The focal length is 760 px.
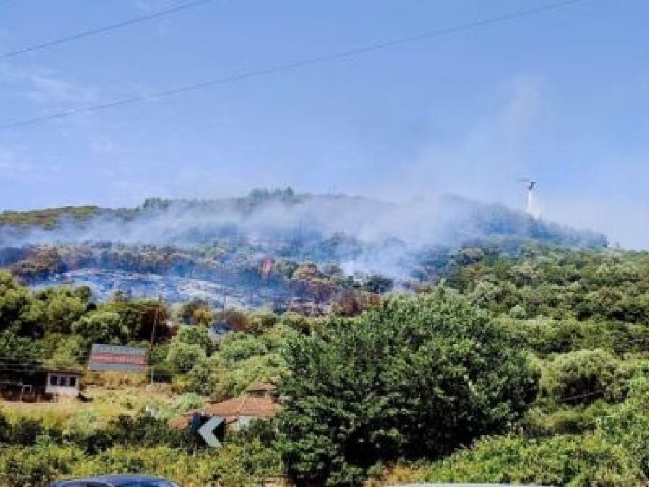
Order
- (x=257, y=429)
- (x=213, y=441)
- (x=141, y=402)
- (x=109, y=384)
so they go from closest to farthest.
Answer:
1. (x=213, y=441)
2. (x=257, y=429)
3. (x=141, y=402)
4. (x=109, y=384)

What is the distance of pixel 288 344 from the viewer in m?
28.0

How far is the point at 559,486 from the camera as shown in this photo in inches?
549

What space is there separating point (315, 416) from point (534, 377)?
8.88m

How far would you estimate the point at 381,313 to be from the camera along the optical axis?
89.8 ft

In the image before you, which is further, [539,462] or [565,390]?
[565,390]

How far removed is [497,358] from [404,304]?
3934 millimetres

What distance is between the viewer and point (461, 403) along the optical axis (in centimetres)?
2417

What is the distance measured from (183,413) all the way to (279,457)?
28.1 metres

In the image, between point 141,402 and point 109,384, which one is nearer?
point 141,402

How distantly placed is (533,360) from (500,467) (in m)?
32.2

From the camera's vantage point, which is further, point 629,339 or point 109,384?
point 109,384

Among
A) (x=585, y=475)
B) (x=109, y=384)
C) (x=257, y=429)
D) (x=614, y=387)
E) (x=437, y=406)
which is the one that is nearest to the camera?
(x=585, y=475)

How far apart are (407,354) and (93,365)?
158ft

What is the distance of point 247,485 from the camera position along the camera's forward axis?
25.0 meters

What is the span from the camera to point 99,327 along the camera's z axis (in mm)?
77375

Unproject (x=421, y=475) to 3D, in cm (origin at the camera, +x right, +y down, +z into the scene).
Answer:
(266, 634, 2077)

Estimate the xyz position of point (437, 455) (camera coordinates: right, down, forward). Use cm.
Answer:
(363, 682, 2436)

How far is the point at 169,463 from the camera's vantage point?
24703 millimetres

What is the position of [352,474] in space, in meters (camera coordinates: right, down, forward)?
(0.92, 7.47, 24.55)

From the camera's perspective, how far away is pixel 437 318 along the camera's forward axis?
25.7 metres

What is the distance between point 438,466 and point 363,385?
17.5ft

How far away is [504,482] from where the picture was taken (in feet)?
50.0
